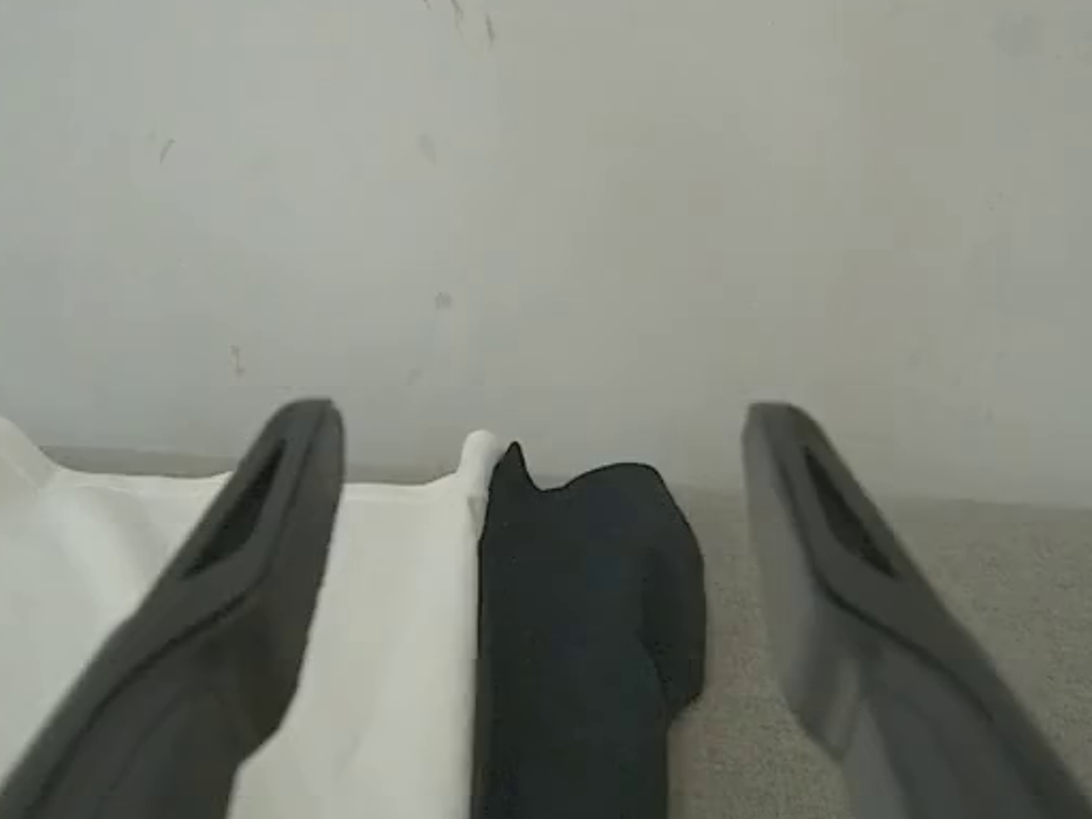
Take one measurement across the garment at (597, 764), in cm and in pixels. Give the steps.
True size ≈ 5.2 cm
Edges: (478, 756), (665, 769)
Size in pixels = √((665 - 478)² + (769 - 756)²) = 187 px
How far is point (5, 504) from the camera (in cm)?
43.1
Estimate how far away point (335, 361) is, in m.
0.615
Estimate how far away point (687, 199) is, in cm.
56.1
